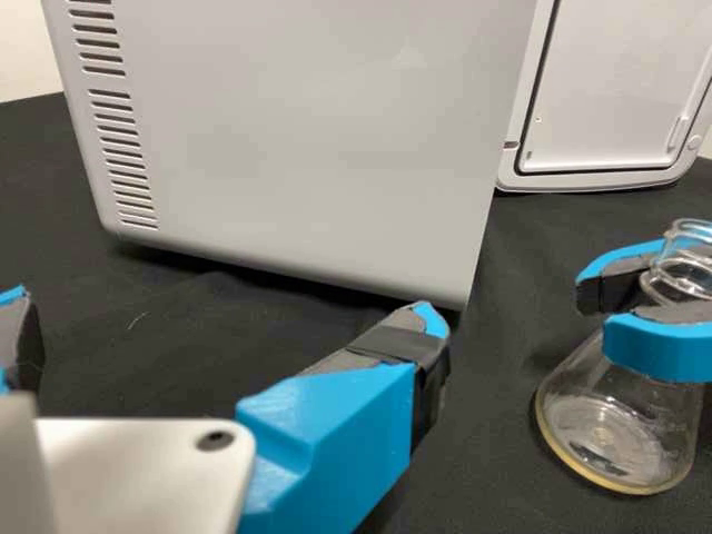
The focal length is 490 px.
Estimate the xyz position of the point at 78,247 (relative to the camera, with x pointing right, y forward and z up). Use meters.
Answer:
(-0.241, 0.439, 0.019)

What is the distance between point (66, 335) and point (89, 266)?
0.293 feet

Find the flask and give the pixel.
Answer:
[617, 418]

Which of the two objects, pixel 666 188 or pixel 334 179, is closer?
pixel 334 179

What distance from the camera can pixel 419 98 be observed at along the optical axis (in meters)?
0.274

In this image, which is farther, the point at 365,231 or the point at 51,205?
the point at 51,205

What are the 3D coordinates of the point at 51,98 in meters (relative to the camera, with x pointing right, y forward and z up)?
(-0.477, 0.796, 0.270)

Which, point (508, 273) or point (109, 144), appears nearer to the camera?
point (109, 144)

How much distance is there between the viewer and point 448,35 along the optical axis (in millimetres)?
253

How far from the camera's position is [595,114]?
1.771 ft

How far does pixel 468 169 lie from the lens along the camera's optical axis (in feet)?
0.948

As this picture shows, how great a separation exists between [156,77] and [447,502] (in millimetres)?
304

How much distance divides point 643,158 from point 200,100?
1.691 ft

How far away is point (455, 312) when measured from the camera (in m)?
0.385

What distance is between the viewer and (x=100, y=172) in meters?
0.373

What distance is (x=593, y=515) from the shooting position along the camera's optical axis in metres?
0.255

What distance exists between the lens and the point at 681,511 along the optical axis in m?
0.259

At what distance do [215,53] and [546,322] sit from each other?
298 mm
